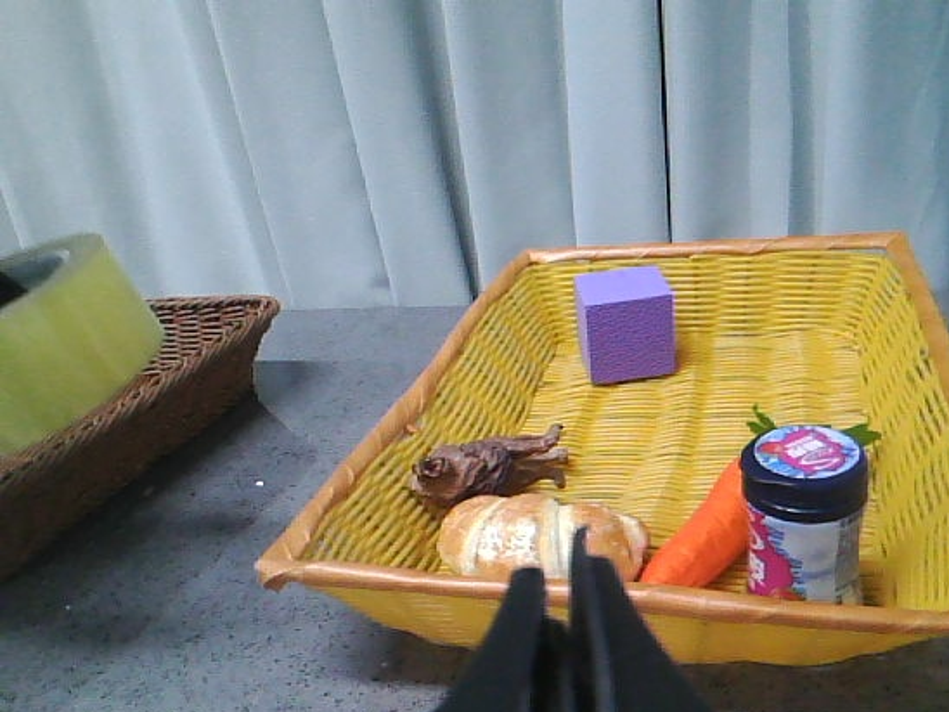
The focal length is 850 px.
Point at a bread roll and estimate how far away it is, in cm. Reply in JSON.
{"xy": [535, 534], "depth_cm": 35.9}
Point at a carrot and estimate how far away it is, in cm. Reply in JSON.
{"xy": [703, 527], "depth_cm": 38.9}
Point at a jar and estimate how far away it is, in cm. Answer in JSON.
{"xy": [806, 513], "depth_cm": 32.6}
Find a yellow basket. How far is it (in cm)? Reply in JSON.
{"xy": [433, 581], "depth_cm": 32.6}
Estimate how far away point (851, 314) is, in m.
0.608
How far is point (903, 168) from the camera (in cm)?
70.0
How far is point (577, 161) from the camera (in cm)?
74.7
